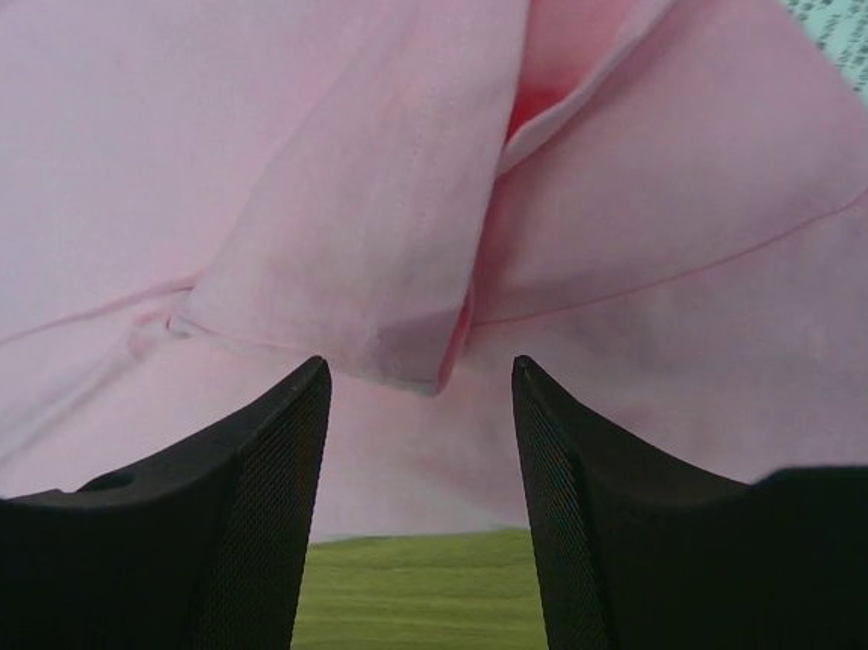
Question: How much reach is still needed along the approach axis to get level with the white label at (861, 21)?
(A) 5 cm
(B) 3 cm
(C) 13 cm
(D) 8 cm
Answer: (A)

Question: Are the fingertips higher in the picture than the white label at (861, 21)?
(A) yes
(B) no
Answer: (B)

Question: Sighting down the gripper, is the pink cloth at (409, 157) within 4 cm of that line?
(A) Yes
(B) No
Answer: (A)

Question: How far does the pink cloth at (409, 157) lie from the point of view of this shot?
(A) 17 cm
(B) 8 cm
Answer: (A)

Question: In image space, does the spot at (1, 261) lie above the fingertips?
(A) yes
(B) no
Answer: (A)

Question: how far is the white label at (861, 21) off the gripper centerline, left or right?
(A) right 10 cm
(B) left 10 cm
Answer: (A)

